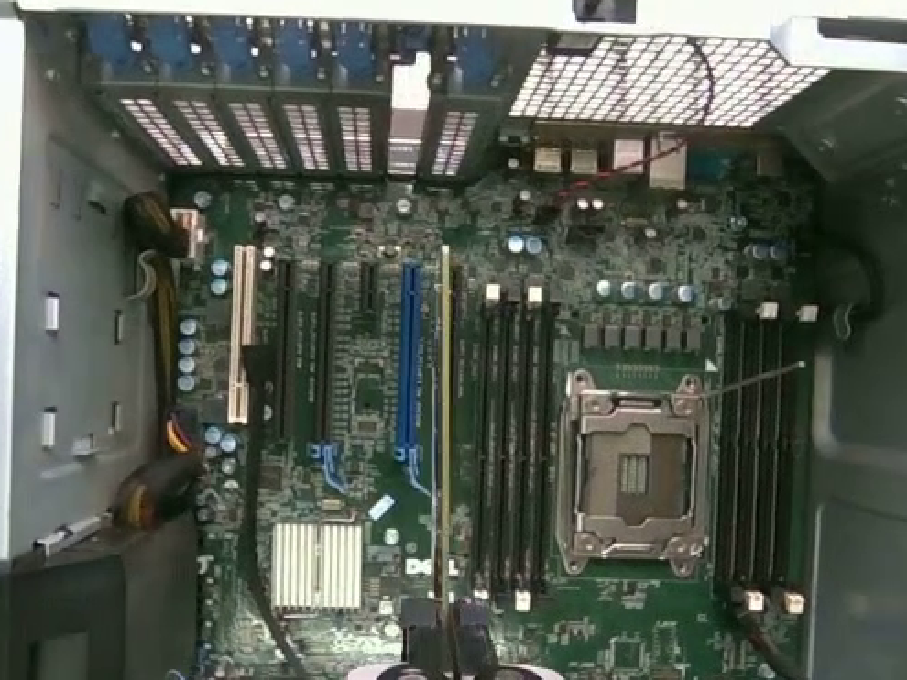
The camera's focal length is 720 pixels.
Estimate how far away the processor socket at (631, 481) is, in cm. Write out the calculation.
True size ≈ 8.3 cm
Opposite edges: (630, 558), (634, 393)
Apparent size = √((634 − 630)² + (558 − 393)²) = 165 px
Depth = focal length × true size ÷ apparent size = 720 × 8.3 ÷ 165 = 36.2 cm
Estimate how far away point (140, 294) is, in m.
0.312
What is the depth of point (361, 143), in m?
0.310
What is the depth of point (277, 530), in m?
0.355
